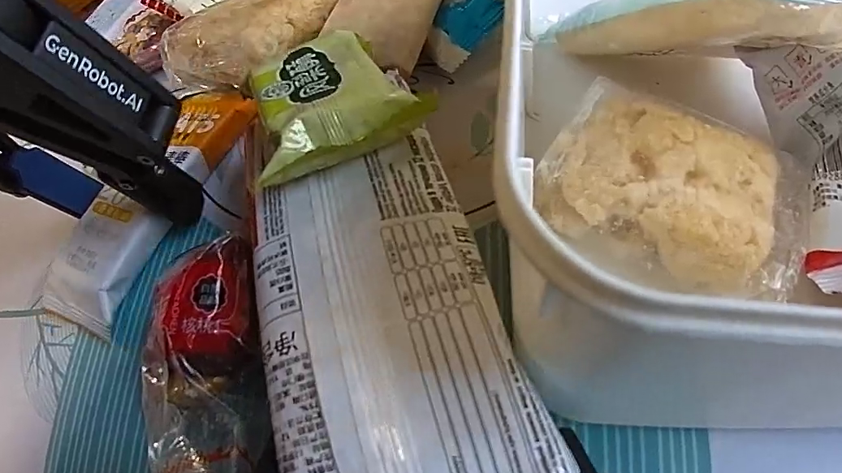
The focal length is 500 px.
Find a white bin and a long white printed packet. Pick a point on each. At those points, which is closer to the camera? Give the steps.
White bin: at (748, 317), depth ≈ 5.2 cm
Long white printed packet: at (399, 358), depth ≈ 10.2 cm
Comparison: 5.2 < 10.2
Closer: white bin
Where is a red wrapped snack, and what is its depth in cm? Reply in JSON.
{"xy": [204, 309], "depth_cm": 12.9}
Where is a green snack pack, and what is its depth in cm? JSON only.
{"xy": [326, 98], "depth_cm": 12.3}
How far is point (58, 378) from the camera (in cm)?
16.1
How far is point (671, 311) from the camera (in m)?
0.054
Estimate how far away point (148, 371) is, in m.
0.137
